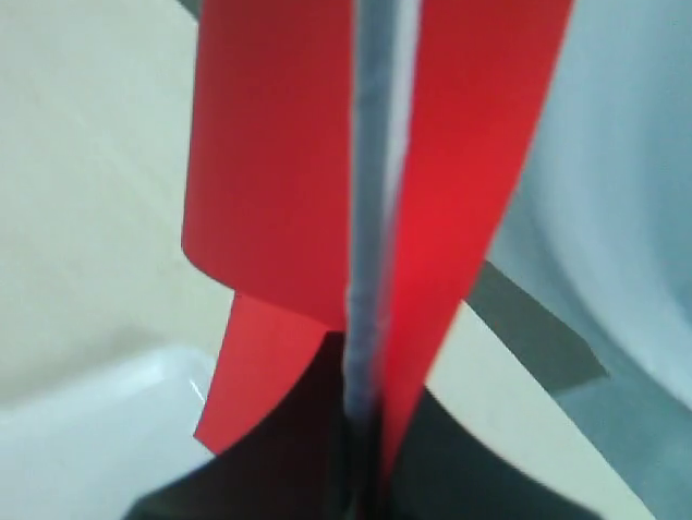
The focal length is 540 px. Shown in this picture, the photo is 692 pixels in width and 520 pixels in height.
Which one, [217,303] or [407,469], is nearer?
[407,469]

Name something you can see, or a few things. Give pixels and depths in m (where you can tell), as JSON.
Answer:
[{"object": "grey stick", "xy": [371, 249]}, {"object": "tray", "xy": [95, 424], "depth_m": 0.318}]

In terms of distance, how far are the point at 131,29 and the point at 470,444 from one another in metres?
0.55

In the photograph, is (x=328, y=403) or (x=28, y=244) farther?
(x=28, y=244)

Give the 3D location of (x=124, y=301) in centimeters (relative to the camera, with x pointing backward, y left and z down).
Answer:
(-36.9, 15.0, 2.8)

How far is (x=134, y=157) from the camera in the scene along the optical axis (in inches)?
17.10

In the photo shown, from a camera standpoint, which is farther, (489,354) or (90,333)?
(489,354)

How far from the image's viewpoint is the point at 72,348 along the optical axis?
337mm

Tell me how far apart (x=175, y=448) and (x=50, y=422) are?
0.07m

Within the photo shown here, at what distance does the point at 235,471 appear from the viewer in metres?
0.07

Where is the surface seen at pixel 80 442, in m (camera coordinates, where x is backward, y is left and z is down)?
(-0.310, 0.150, 0.102)

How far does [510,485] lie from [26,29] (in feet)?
1.71

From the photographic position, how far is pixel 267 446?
2.85 inches

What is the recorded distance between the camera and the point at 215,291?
16.11 inches

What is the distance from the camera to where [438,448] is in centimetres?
7.3

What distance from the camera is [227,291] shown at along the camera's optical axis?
41.4cm

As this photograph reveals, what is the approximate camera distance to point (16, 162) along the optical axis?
0.38 meters

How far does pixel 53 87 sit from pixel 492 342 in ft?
1.52
